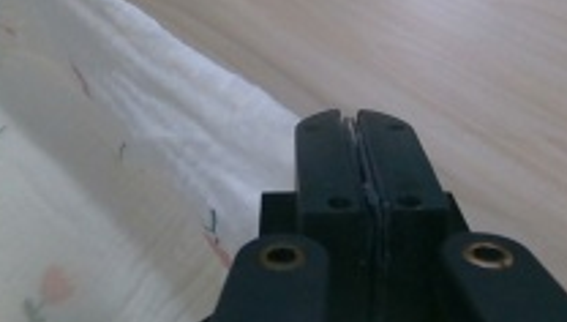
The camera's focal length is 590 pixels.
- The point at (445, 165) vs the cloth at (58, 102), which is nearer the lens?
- The point at (445, 165)
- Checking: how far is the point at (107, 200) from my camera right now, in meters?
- 0.273 m
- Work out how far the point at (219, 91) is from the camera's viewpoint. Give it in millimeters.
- 161 mm
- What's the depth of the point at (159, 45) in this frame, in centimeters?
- 17.2 cm
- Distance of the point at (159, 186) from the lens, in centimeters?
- 27.4 cm
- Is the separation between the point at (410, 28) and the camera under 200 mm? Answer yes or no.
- No
